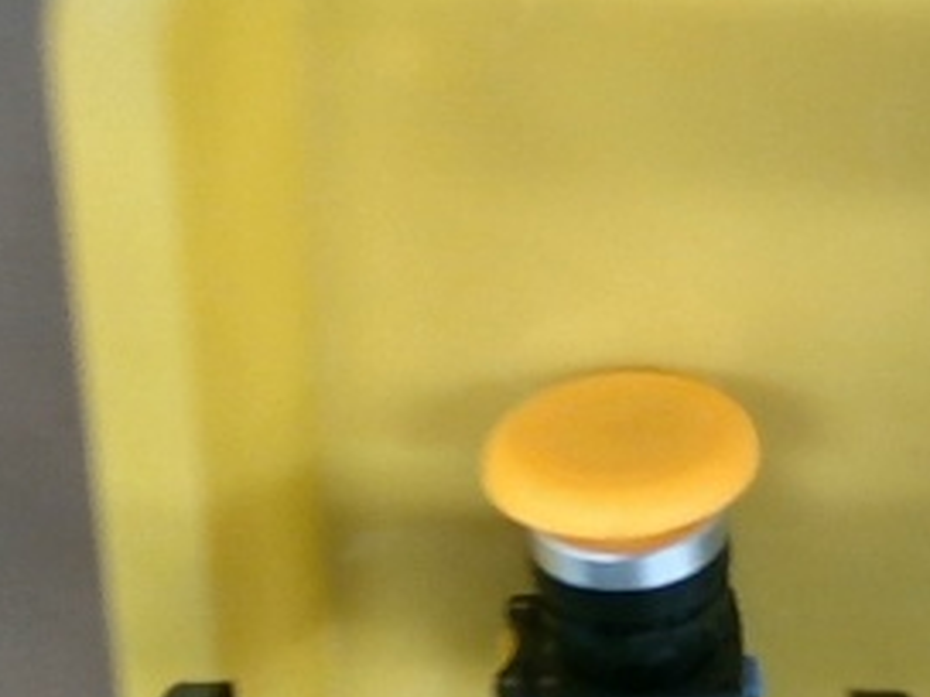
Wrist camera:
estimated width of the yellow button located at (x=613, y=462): 38 millimeters
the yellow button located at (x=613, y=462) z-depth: 182 millimeters
